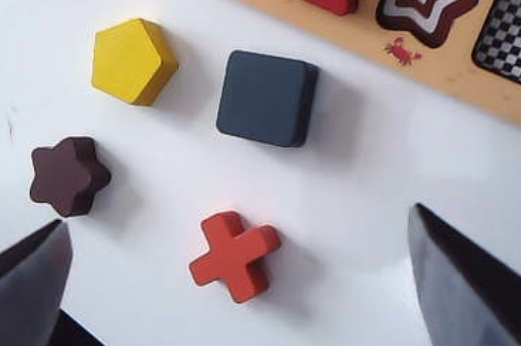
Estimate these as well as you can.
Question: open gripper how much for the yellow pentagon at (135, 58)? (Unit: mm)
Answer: 37 millimeters

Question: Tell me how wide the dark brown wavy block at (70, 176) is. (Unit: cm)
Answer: 3.4 centimeters

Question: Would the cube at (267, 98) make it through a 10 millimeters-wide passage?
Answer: no

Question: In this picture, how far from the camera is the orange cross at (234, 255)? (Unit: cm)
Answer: 24.5 centimeters

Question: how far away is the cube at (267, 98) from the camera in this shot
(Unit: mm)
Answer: 236 millimeters

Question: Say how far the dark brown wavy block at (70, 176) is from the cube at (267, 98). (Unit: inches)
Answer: 3.9 inches

